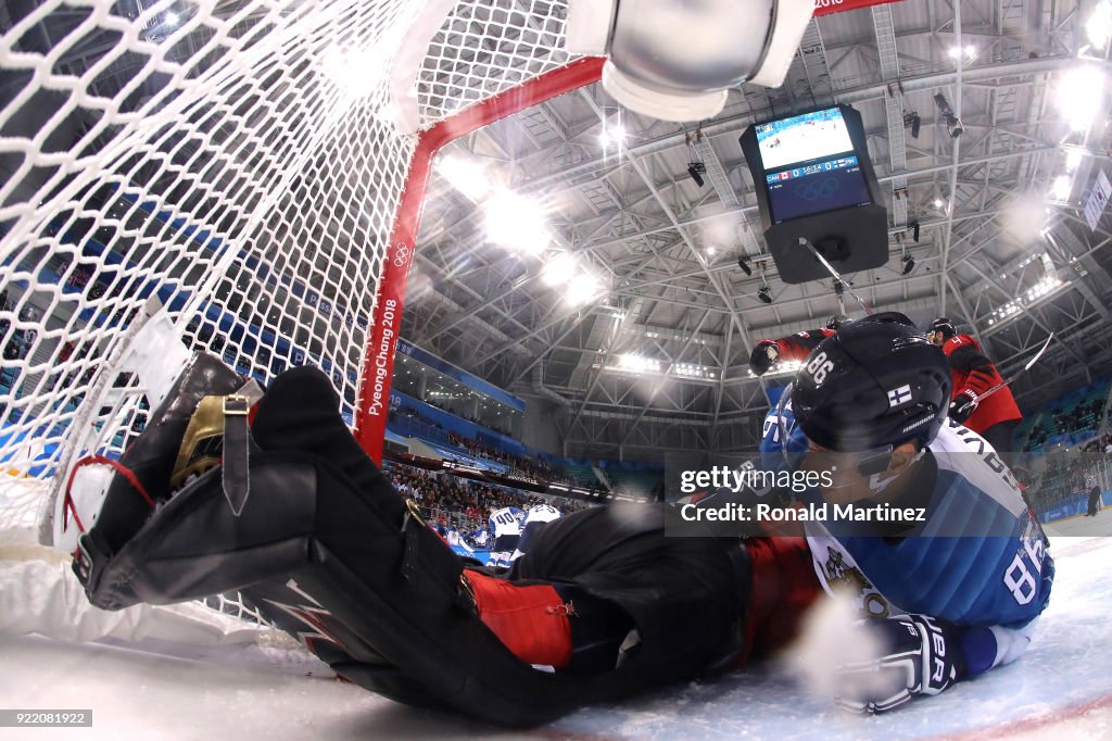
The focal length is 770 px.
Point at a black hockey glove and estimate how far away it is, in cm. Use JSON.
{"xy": [901, 664], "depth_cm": 130.1}
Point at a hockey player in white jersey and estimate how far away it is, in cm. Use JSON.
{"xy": [947, 500], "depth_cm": 158.1}
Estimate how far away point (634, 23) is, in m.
1.121
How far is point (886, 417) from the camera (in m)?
1.519
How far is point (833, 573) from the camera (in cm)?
170.6
